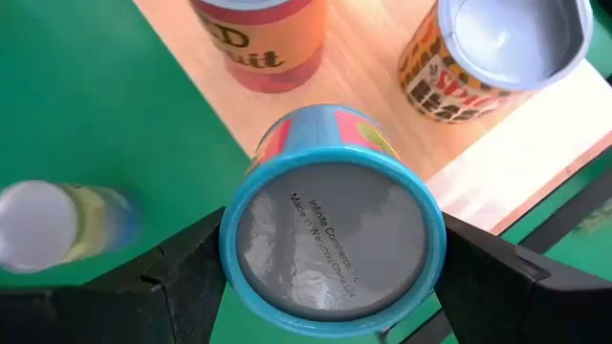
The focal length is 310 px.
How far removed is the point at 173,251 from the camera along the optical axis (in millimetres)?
71

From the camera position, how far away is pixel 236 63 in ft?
0.512

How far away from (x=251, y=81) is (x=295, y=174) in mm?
105

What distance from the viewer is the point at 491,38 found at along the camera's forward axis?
0.453ft

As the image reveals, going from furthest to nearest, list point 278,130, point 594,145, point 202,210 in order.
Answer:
point 202,210
point 594,145
point 278,130

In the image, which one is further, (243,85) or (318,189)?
(243,85)

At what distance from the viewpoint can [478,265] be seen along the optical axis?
0.242ft

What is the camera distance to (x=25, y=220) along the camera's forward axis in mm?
236

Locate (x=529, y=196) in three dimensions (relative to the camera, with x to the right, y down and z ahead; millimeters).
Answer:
(130, 15, 177)

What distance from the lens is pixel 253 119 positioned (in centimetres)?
18.5

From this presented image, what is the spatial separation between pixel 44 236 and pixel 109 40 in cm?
22.8

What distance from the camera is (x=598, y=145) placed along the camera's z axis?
0.583 ft

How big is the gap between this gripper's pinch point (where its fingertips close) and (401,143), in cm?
9.2

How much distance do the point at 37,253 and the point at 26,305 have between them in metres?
0.267

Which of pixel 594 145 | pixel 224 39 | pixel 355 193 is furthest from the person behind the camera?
pixel 594 145

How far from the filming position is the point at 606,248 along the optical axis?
0.306 meters

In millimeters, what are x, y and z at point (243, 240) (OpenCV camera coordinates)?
(-18, 21, 91)

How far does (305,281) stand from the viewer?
94 mm

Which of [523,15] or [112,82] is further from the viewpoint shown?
[112,82]

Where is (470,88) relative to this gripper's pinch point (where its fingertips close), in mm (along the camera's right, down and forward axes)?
(62, -54, 25)

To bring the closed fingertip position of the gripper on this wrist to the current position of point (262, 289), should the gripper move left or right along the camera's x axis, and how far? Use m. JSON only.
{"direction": "left", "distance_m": 0.023}

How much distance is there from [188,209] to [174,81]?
0.142 meters

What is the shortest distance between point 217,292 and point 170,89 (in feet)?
1.007

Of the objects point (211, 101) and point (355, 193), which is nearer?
point (355, 193)

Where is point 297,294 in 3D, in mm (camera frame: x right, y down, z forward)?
(-2, 38, 95)

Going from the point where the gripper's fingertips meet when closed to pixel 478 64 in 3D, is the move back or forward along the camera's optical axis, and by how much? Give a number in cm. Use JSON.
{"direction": "forward", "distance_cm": 2.3}

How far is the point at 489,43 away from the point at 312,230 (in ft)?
0.391
